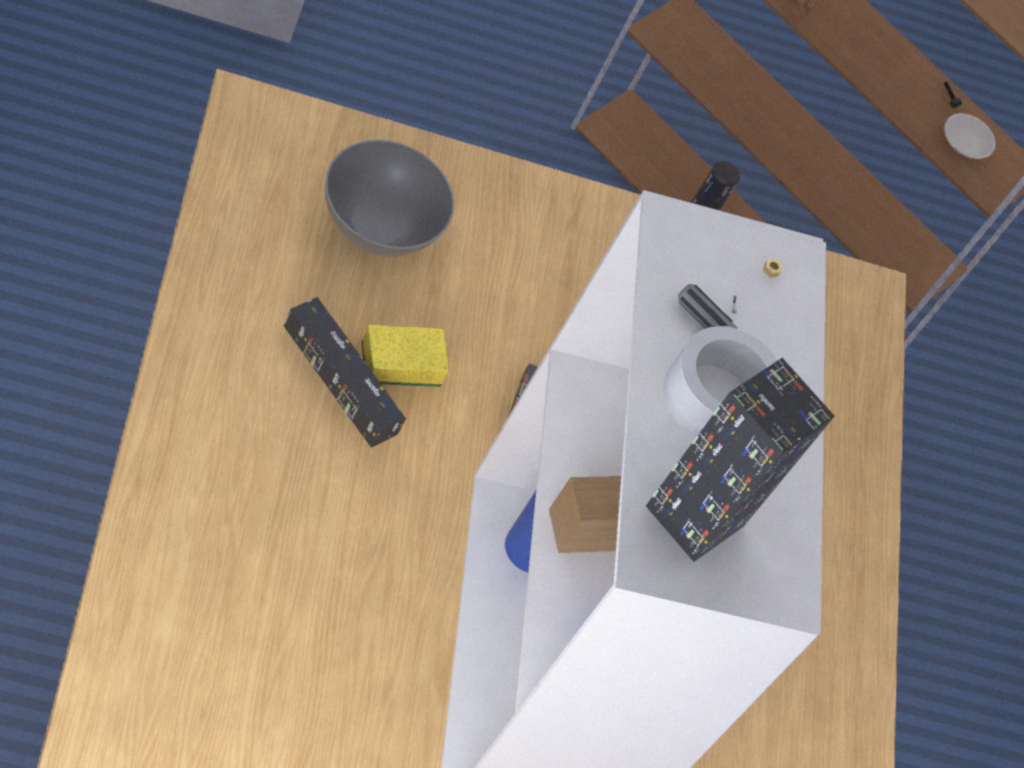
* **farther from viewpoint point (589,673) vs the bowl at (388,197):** The bowl at (388,197)
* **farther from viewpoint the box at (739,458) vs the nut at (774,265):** The nut
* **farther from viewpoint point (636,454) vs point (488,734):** Point (488,734)
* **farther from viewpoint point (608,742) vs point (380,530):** Point (380,530)
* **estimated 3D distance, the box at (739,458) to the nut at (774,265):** 0.39 meters
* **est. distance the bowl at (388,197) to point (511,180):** 0.18 meters
